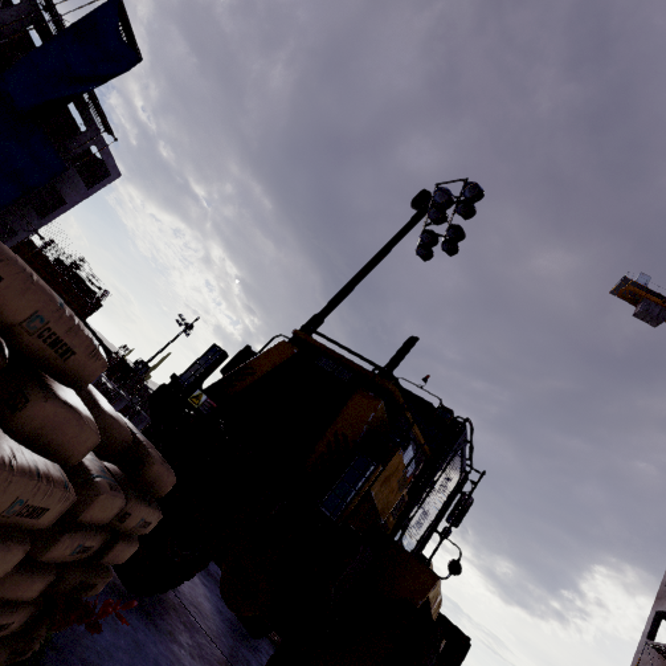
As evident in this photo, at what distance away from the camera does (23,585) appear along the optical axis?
1833 millimetres

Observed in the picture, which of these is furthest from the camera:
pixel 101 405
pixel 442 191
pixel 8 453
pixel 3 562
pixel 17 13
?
pixel 17 13

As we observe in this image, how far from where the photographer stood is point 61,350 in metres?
1.40

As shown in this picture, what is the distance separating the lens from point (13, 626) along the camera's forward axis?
1.98m

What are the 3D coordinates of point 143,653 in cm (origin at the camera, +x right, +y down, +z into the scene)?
(-175, 290, 399)

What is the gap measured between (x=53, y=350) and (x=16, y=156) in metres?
30.6

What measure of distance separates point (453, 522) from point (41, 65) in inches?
1154

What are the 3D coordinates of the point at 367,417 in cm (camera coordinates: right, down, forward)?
(27, 68, 364)

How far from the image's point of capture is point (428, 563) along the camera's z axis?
653 cm

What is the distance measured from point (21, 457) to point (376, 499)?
110 inches

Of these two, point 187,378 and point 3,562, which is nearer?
point 3,562

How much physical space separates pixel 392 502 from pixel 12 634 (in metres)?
2.82

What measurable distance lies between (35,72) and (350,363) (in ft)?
92.9

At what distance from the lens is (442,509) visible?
22.9 feet

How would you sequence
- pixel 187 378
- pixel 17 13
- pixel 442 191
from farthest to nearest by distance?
pixel 17 13, pixel 442 191, pixel 187 378

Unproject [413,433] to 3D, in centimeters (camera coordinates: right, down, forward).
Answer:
(87, 108, 489)

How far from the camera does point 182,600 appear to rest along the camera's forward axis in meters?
6.20

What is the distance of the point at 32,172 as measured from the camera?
24679mm

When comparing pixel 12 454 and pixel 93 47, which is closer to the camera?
pixel 12 454

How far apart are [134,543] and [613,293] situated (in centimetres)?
6311

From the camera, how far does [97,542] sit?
2.18m

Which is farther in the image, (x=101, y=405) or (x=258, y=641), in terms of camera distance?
(x=258, y=641)

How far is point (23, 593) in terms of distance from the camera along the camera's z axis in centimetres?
186
